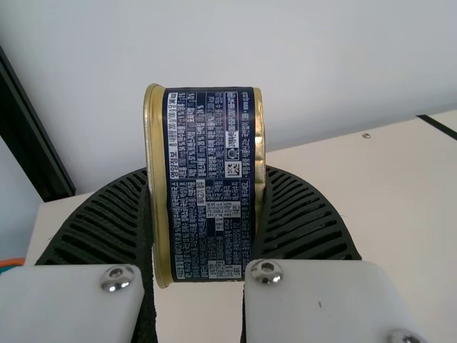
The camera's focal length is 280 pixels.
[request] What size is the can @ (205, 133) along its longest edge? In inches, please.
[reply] 3.2
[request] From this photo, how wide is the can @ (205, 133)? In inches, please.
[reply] 1.8
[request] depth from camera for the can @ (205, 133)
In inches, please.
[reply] 4.3
